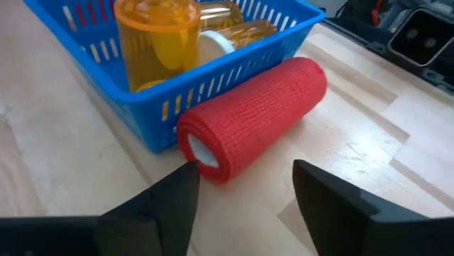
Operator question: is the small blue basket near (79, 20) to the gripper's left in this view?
yes

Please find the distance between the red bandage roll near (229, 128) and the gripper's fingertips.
about 23 mm

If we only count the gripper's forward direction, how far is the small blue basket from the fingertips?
about 65 mm

